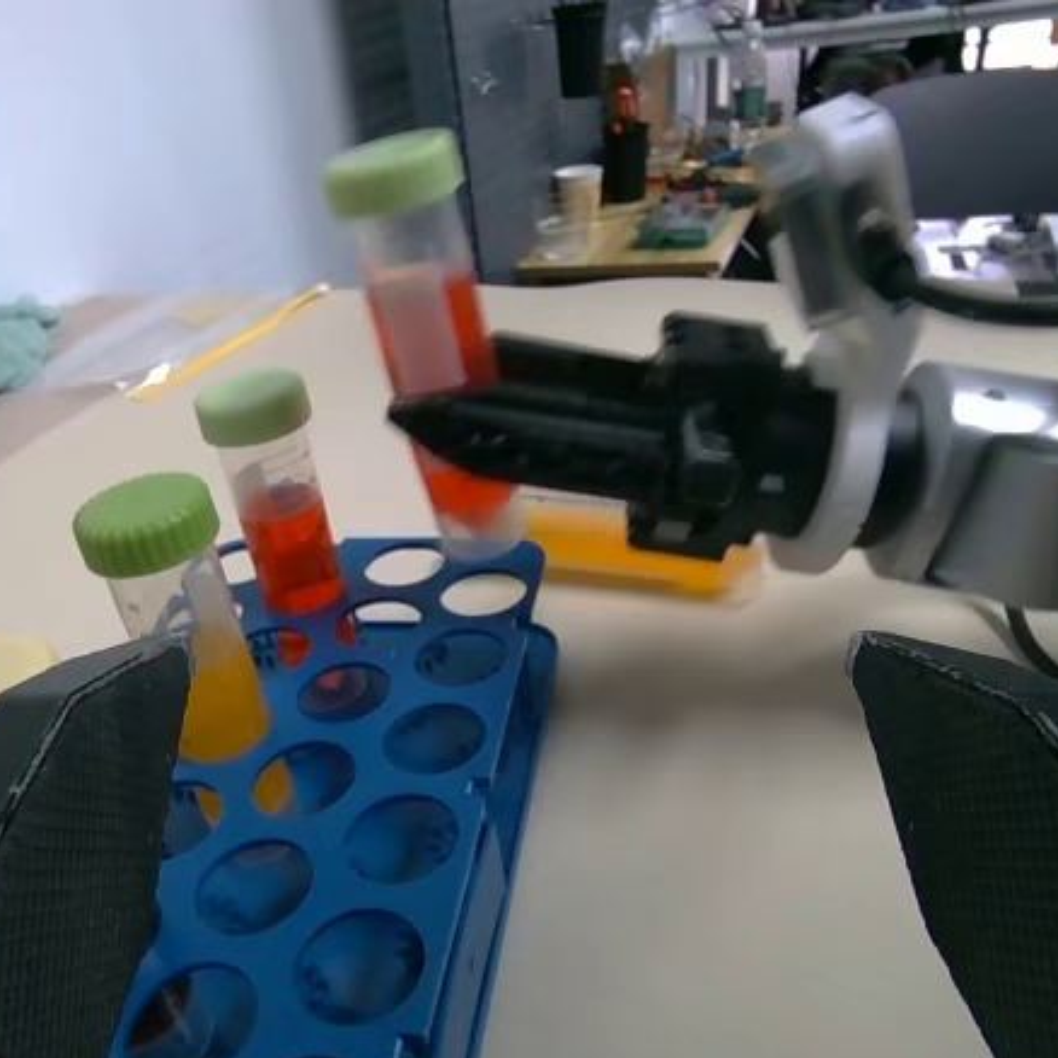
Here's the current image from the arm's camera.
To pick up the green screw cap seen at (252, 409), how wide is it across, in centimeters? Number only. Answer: 3.3
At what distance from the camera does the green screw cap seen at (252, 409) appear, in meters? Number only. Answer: 0.281
